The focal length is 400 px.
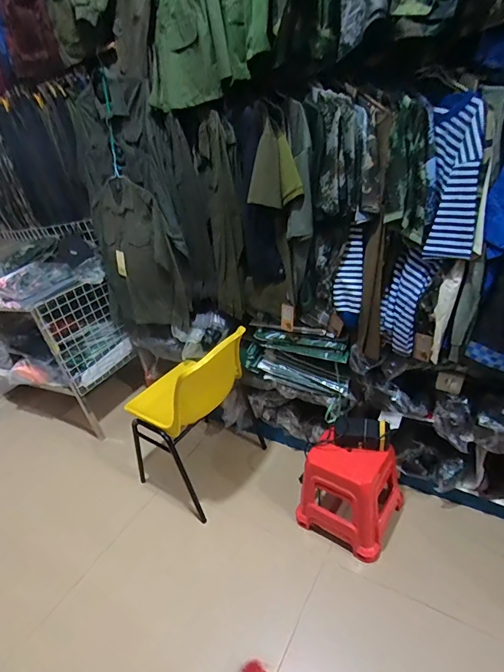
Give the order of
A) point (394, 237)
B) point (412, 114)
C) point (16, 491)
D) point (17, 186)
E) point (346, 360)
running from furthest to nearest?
point (17, 186), point (16, 491), point (346, 360), point (394, 237), point (412, 114)

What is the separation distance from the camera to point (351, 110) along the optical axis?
46.25 inches

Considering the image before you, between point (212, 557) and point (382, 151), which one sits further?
point (212, 557)

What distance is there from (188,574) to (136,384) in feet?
4.652

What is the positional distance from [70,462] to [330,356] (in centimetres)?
153.9

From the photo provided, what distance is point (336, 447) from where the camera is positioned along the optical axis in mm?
1472

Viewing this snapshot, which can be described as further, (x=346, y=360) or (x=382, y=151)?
(x=346, y=360)

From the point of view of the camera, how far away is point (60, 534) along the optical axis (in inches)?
68.01

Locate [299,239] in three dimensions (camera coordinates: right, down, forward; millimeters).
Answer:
(168, -339, 1398)

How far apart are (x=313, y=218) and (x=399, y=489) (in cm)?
118.2

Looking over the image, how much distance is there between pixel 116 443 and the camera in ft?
7.373

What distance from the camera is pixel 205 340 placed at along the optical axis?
1894mm

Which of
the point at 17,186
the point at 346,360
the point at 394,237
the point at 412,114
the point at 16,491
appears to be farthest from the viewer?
the point at 17,186

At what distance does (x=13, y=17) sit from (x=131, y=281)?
48.97 inches

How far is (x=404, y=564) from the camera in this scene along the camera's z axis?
142.4 cm

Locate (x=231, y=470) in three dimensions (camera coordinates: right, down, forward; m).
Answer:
(-0.101, 0.658, 1.947)

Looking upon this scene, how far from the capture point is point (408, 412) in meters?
1.486

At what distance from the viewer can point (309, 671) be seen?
121.7 centimetres

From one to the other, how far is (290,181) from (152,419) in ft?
3.394

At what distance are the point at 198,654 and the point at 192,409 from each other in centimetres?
79.2

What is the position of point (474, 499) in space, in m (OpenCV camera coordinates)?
(0.891, 0.655, 1.596)

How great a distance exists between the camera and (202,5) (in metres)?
1.279

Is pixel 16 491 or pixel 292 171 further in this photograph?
pixel 16 491
